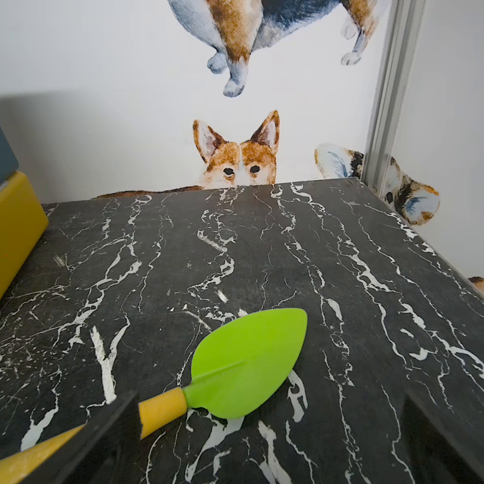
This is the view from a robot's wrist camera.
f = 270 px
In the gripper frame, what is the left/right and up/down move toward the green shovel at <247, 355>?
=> 0.02m left; 0.08m down
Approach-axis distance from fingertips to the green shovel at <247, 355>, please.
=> 0.10m
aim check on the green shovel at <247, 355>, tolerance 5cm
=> no
